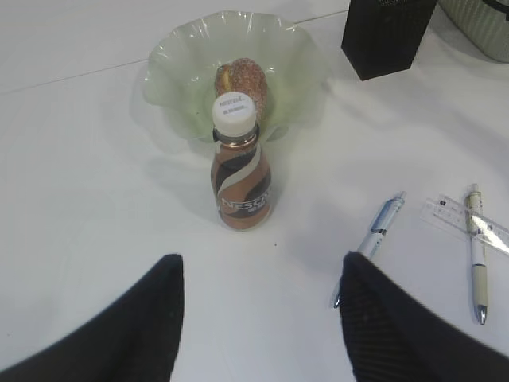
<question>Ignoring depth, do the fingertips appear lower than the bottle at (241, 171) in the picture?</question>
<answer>Yes.</answer>
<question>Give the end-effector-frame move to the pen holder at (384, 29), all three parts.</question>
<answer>Approximately 143 millimetres right, 69 millimetres up and 383 millimetres forward.</answer>
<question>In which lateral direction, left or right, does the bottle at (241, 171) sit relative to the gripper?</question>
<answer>For the bottle at (241, 171), it's left.</answer>
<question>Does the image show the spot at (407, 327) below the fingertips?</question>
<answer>Yes.</answer>
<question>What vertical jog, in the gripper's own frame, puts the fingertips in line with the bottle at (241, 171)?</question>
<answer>The up/down offset of the bottle at (241, 171) from the tool axis, in the gripper frame, is 38 millimetres down.</answer>
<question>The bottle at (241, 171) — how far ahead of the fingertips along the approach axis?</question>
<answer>202 millimetres ahead.</answer>
